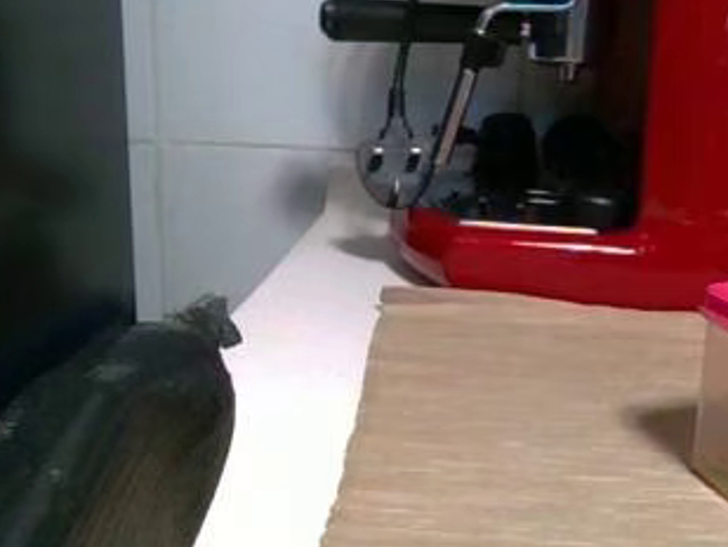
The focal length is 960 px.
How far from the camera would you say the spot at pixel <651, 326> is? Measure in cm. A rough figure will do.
47 cm.
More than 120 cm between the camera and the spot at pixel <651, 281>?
Nope.
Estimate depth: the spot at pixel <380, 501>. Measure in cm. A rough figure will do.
30 cm.
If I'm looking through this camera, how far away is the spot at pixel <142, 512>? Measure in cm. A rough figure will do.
8 cm.
